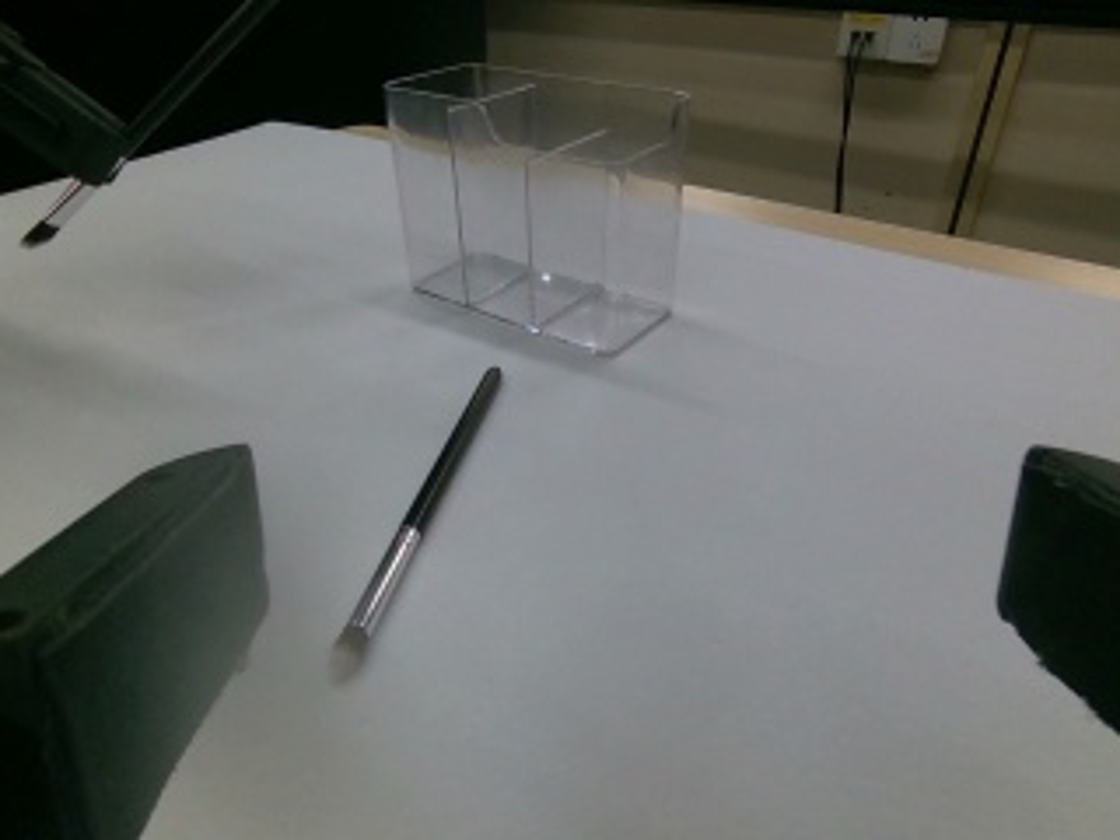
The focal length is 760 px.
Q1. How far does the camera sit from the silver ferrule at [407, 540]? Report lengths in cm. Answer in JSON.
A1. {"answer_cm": 23.7}

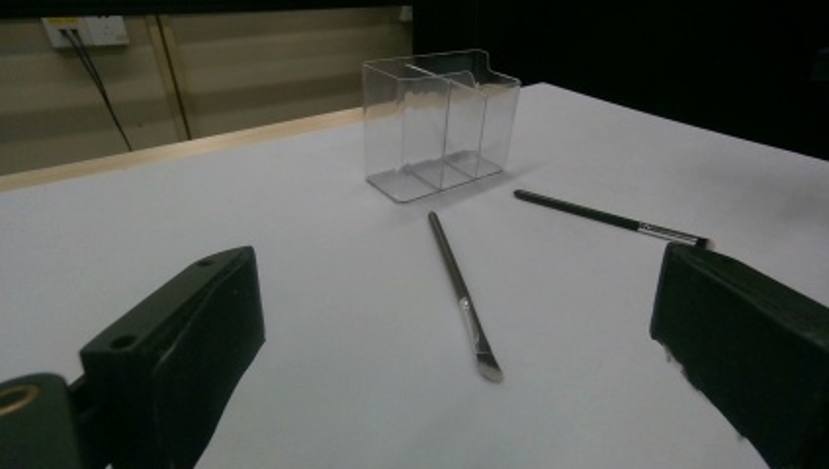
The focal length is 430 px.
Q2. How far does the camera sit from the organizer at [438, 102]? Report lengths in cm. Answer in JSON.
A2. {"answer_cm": 31.6}

